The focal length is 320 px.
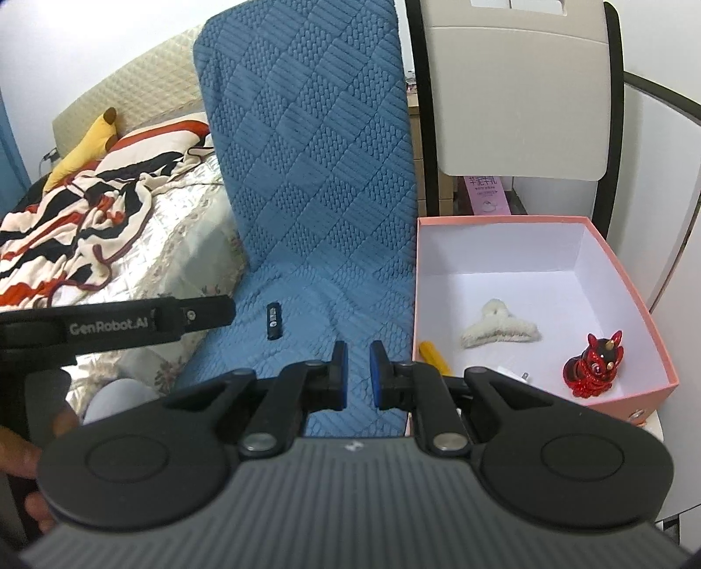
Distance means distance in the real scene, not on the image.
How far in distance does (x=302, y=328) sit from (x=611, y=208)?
0.578 metres

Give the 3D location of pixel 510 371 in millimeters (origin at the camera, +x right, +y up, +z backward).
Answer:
(206, -136, -388)

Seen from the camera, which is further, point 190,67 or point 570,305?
point 190,67

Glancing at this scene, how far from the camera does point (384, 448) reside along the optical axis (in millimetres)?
54

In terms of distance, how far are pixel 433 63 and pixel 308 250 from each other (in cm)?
40.9

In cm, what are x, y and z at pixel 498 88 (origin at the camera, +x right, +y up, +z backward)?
(20.0, 26.4, -37.4)

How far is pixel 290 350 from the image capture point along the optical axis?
0.489 m

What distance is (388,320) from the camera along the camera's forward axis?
1.661 feet

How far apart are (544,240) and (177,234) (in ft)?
2.161

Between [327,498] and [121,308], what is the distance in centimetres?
10.6

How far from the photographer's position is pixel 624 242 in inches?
18.20

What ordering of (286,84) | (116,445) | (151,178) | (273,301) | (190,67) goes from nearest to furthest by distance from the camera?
(116,445), (286,84), (273,301), (151,178), (190,67)

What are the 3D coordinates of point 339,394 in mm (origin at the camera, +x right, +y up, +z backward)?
(-6, -36, -88)

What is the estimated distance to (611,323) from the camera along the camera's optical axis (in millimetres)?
363

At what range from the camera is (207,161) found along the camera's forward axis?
811 millimetres

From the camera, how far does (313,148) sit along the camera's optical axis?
495 mm

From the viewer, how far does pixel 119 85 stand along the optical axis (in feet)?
3.456

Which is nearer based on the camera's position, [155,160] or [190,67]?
[155,160]

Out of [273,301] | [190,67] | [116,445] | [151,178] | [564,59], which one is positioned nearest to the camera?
[116,445]

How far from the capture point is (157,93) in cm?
109.7

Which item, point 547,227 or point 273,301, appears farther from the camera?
point 273,301

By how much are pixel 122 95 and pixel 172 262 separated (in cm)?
135.5

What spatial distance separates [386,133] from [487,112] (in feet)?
0.514
